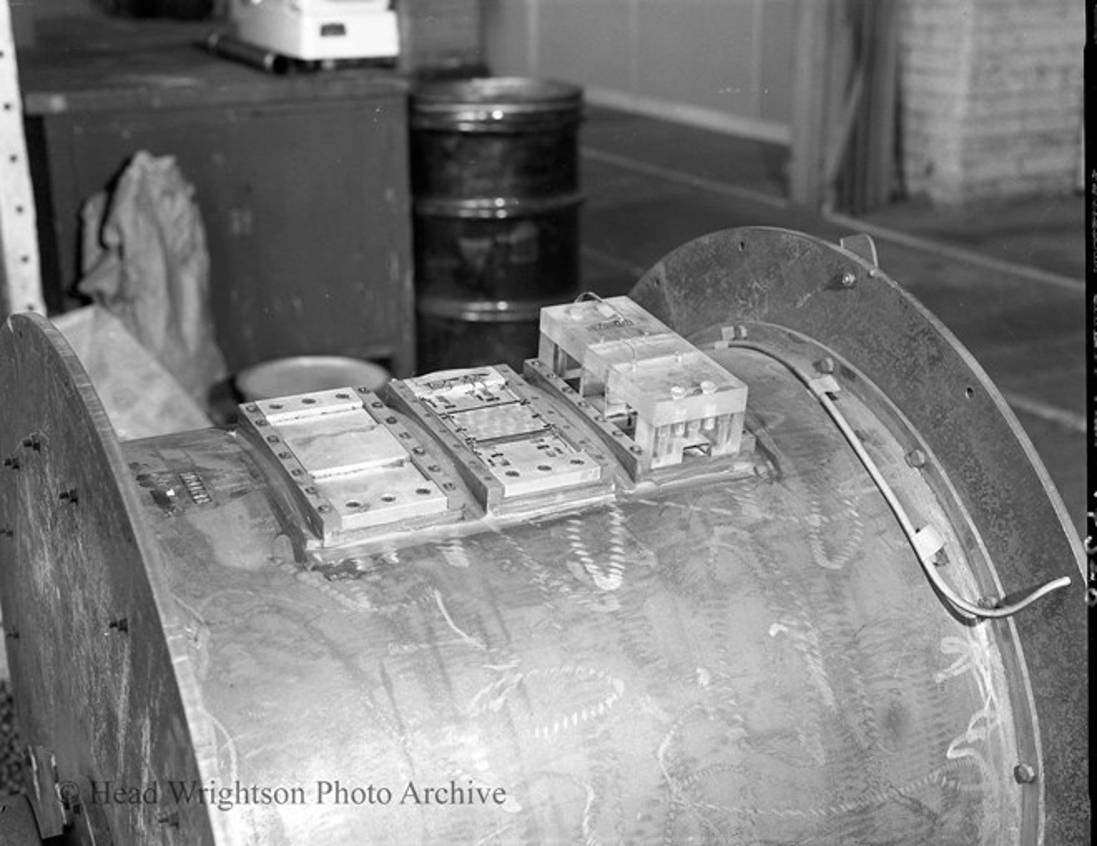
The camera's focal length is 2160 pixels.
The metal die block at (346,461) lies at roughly 4.2 metres from the camera.
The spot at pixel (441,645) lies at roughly 4.0 metres from the camera.
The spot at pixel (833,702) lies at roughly 4.2 metres from the camera.
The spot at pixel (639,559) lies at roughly 4.2 metres from the camera.
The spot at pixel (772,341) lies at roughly 4.6 metres from the camera.
